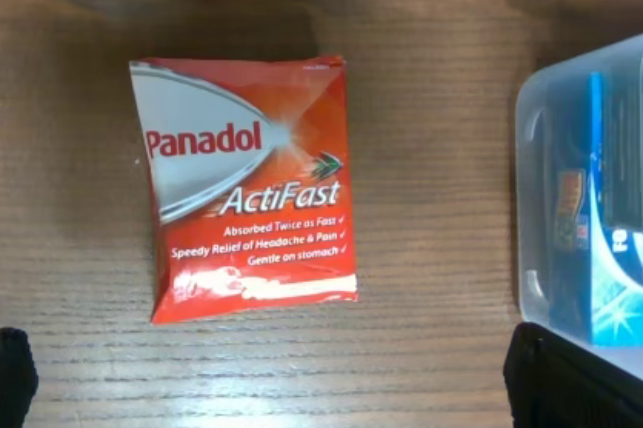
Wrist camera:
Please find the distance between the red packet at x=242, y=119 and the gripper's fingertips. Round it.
approximately 3 in
